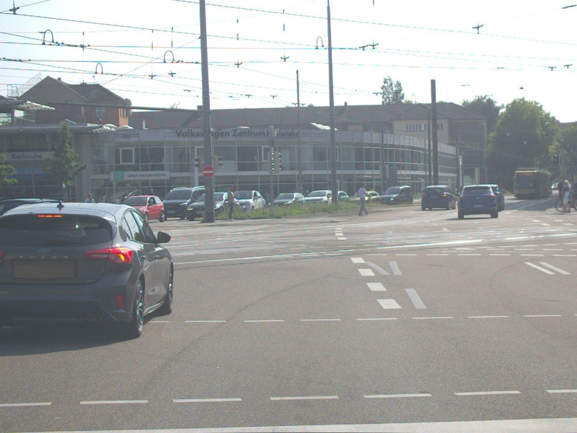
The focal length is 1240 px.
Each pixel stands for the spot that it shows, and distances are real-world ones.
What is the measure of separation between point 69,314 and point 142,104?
49.0 metres

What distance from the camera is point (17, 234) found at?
12160mm

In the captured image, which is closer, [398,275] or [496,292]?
[496,292]

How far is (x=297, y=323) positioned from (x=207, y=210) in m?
50.5

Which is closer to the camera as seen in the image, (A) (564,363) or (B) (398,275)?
(A) (564,363)

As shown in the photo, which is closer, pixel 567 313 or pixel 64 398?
pixel 64 398

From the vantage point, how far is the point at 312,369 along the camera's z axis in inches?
428

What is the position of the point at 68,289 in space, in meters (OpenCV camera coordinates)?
(-2.16, 0.71, 12.13)

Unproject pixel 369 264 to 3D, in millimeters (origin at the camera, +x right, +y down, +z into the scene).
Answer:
(1628, 957, 24708)

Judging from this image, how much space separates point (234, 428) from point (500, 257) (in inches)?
746

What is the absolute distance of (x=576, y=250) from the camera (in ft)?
93.8

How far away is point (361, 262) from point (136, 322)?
13161 millimetres

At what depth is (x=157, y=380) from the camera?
1012cm

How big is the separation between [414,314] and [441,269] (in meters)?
7.81

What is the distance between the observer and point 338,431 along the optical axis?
800cm

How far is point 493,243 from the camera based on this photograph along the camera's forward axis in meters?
31.6

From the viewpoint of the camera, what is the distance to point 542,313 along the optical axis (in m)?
16.0

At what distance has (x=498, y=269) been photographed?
23.6 m

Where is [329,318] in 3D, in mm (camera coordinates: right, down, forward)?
(513, 1269, 15425)

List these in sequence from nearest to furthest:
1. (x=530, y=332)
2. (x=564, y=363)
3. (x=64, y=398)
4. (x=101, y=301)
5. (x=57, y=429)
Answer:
(x=57, y=429) < (x=64, y=398) < (x=564, y=363) < (x=101, y=301) < (x=530, y=332)

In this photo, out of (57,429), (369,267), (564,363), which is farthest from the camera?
(369,267)

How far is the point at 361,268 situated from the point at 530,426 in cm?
1567

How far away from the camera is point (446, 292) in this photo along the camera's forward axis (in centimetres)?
1919
